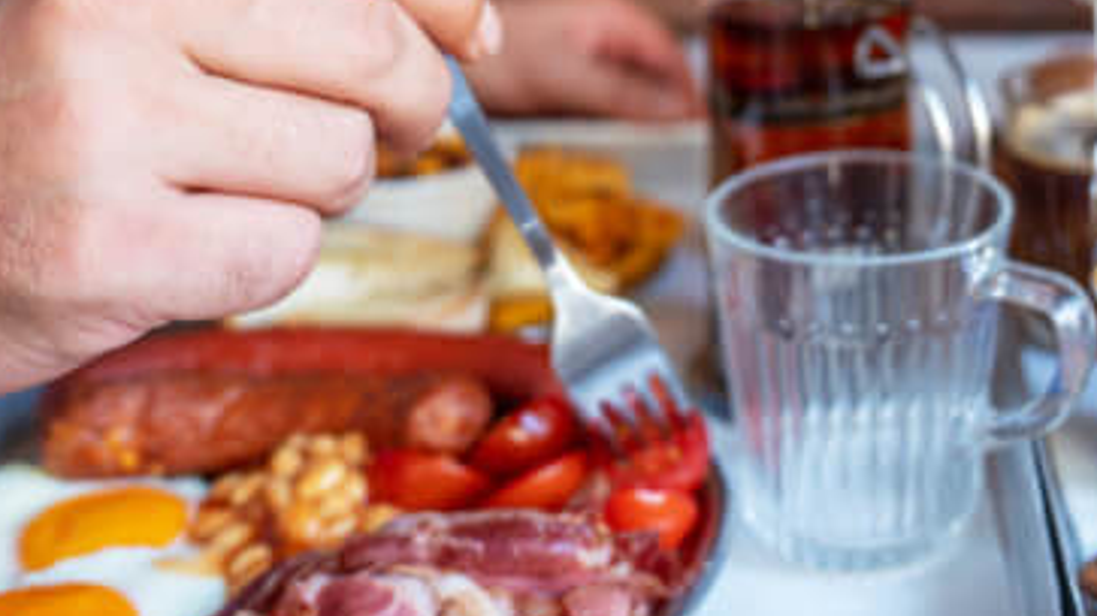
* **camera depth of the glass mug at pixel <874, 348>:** 634 millimeters
